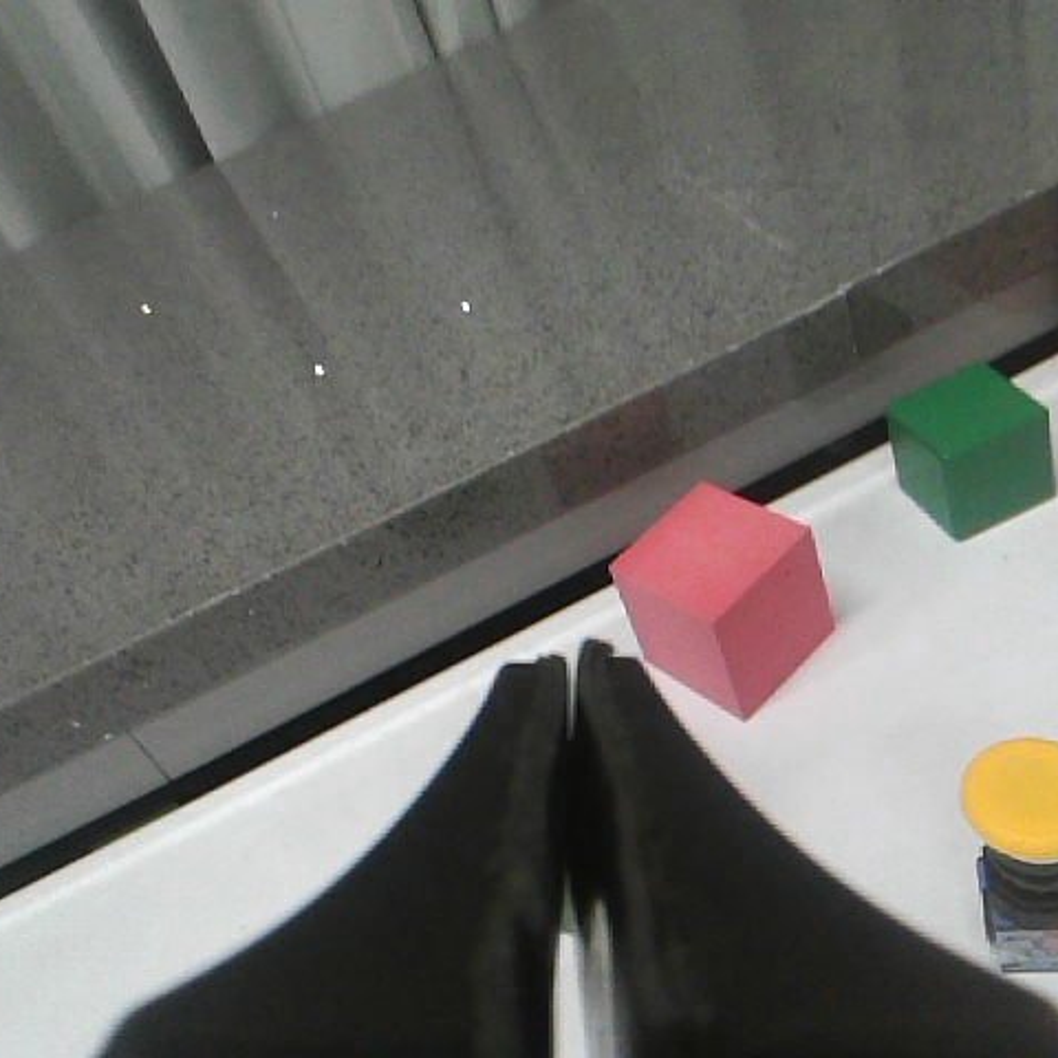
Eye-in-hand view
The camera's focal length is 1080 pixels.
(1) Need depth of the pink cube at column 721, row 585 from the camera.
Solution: 418 mm.
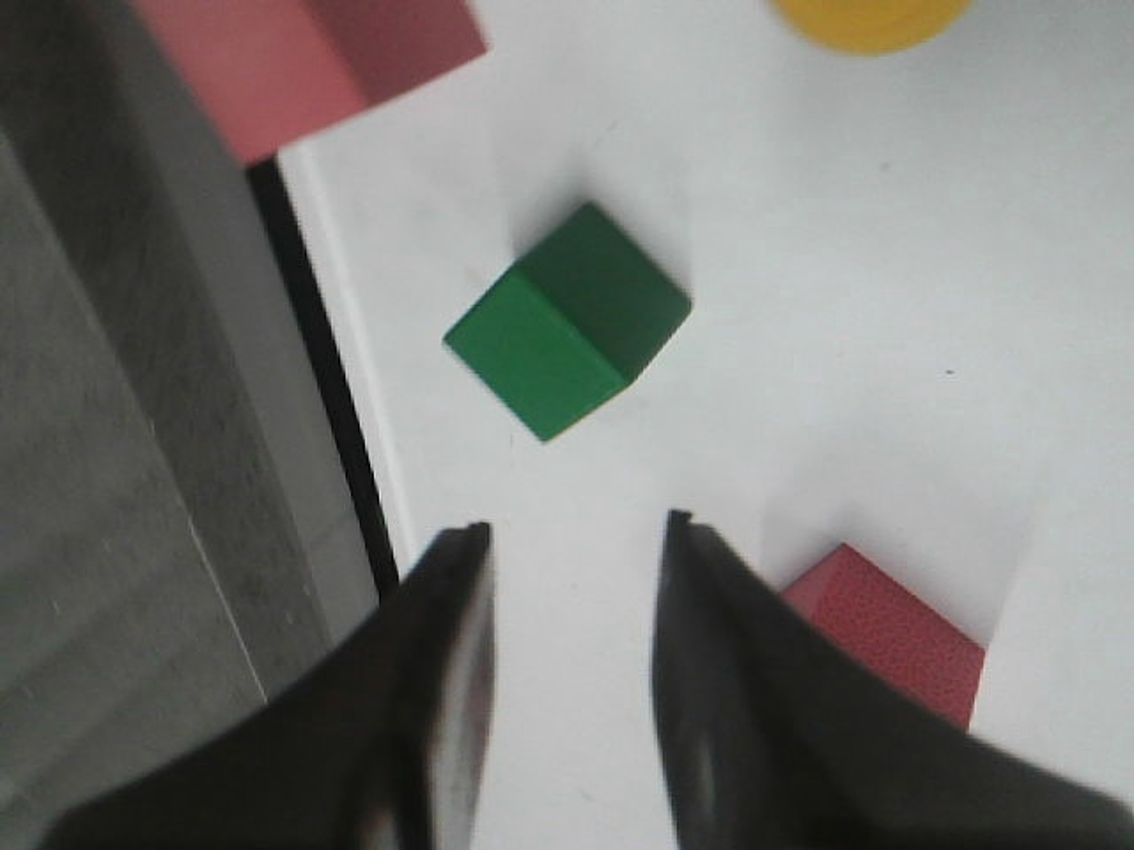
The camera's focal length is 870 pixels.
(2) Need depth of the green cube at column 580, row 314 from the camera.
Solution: 241 mm.
